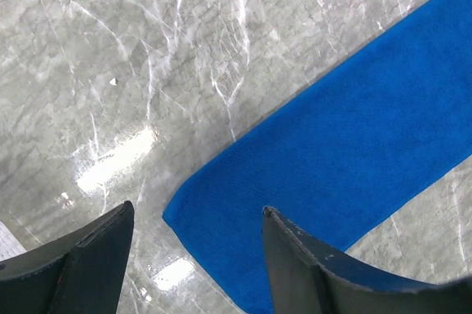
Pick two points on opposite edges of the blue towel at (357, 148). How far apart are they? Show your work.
Actual size ≈ 14.8 cm
Opposite edges: (308, 88), (403, 203)
Size in the image = √((403 - 308)² + (203 - 88)²) = 149 px
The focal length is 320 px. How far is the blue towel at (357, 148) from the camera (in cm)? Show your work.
Distance from the camera = focal length · actual size / size in the image = 320 · 14.8 / 149 = 31.8 cm
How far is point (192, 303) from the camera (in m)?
0.298
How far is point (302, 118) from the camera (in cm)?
29.4
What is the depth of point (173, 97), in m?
0.282
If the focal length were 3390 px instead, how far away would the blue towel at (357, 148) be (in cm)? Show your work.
Distance from the camera = focal length · actual size / size in the image = 3390 · 14.8 / 149 = 336.7 cm
